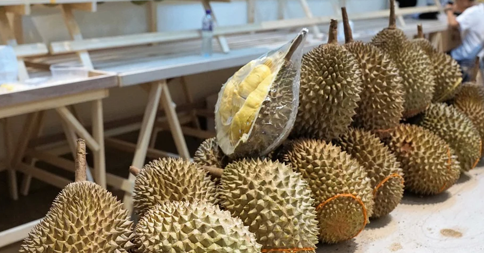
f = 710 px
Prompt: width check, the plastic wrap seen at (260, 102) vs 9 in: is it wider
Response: no

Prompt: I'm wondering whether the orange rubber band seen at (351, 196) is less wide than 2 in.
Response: no

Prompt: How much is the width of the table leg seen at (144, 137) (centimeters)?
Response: Close to 4.1 cm.

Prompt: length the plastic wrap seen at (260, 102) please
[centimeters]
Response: It's 32.8 cm long.

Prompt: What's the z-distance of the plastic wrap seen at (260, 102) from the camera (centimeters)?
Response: Its depth is about 153.2 cm.

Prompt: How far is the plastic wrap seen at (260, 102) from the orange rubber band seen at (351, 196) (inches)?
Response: Roughly 11.8 in.

